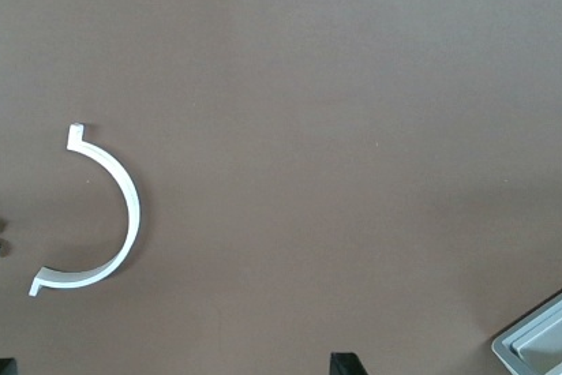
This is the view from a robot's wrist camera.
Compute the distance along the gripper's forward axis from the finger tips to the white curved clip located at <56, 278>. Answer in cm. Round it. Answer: 41
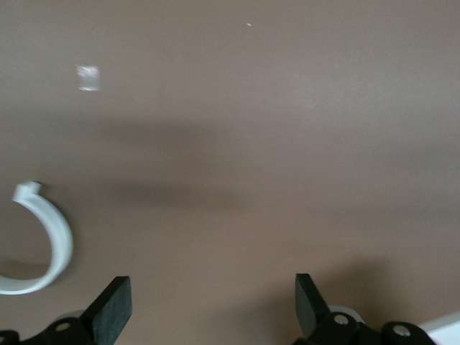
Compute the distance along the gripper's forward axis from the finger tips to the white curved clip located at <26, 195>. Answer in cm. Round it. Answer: 22
